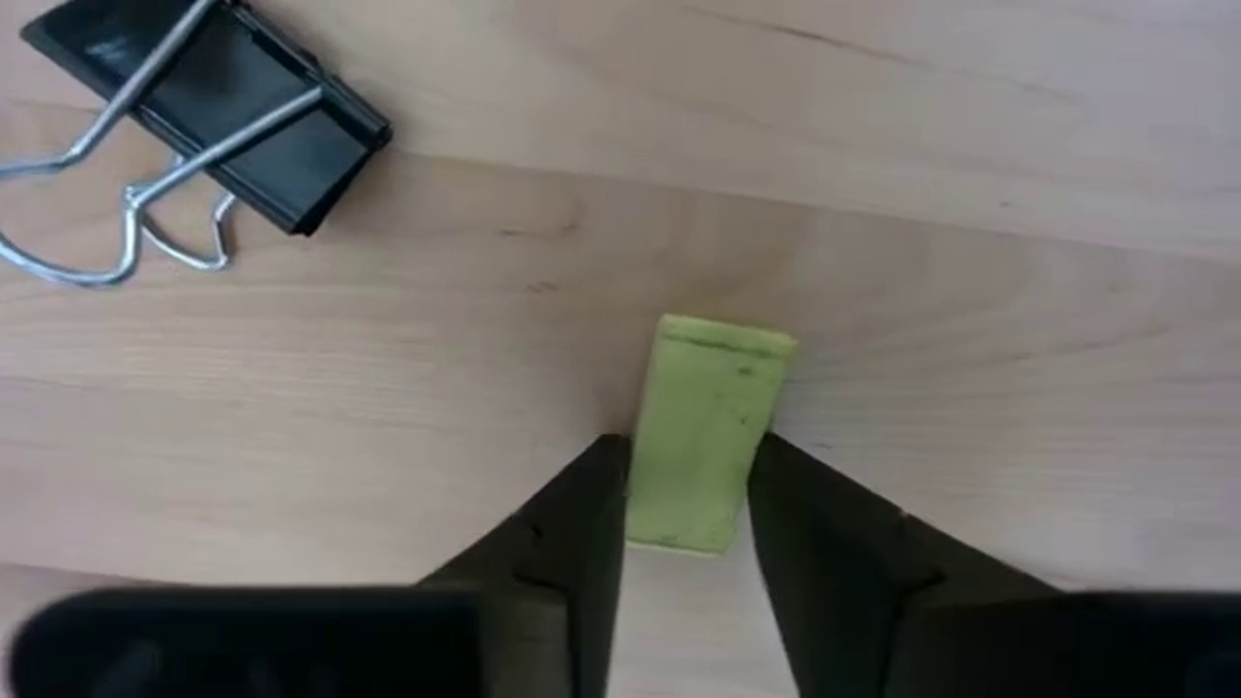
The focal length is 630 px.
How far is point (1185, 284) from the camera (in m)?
0.085
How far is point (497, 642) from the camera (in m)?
0.038
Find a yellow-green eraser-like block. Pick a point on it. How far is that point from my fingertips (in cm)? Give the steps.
Where the fingertips would meet: at (684, 458), depth ≈ 10.9 cm
Yellow-green eraser-like block: at (704, 435), depth ≈ 9.4 cm
Forward = object depth - fingertip depth = 9.4 - 10.9 = -1.5 cm
Right of the fingertips ≈ 0.2 cm
Down from the fingertips ≈ -0.6 cm
Total distance = √(forward² + right² + down²) = √((-1.5)² + 0.2² + (-0.6)²) = 1.6 cm
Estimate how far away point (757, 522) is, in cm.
9.7
